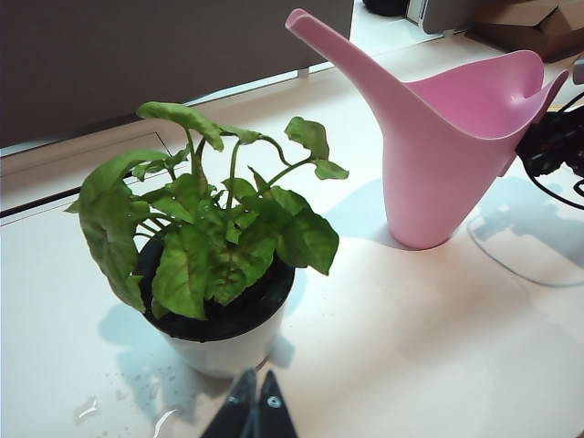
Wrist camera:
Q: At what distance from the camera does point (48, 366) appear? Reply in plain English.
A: The estimated depth of point (48, 366) from the camera is 41 cm.
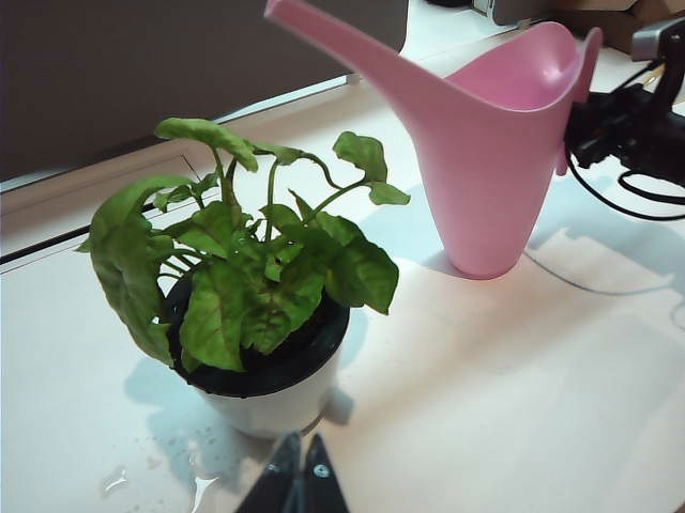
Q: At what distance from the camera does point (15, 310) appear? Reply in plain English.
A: The estimated depth of point (15, 310) from the camera is 51 cm.
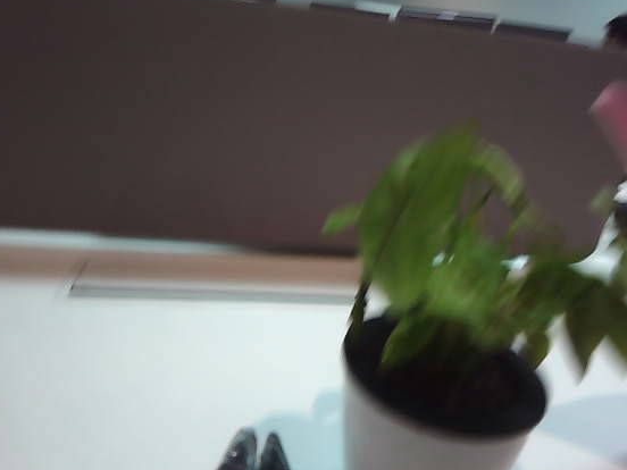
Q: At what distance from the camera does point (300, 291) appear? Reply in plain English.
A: The estimated depth of point (300, 291) from the camera is 69 cm.
